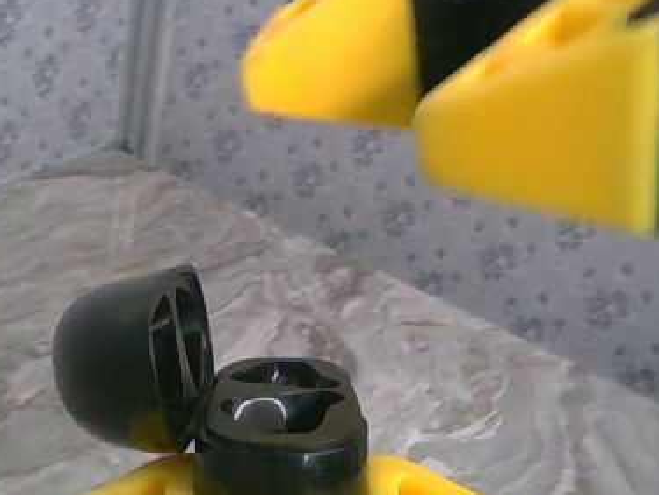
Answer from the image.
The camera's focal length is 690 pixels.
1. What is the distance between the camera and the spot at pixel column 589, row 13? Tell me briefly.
Looks like 4.6 inches.
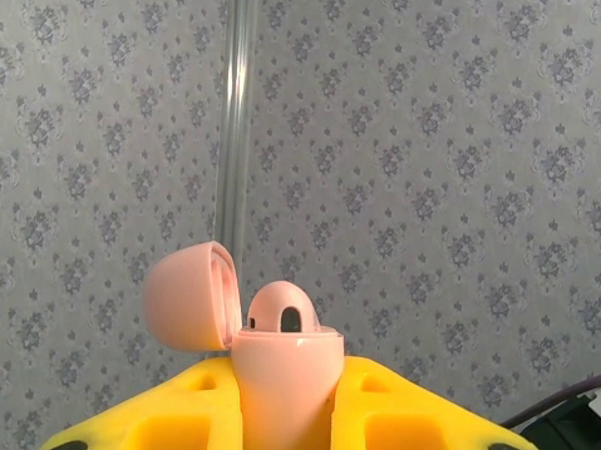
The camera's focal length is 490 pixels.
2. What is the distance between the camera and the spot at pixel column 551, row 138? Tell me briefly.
Looks like 26.7 inches.
